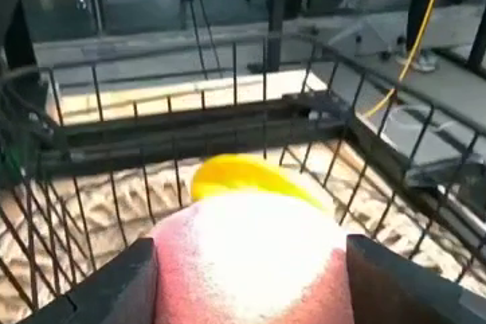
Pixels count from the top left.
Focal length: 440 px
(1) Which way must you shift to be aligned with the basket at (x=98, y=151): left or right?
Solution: Hmm, left.
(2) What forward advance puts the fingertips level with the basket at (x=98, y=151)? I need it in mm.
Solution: Something like 298mm.
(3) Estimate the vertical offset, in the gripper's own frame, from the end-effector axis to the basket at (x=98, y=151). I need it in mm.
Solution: The gripper should go 63mm down.
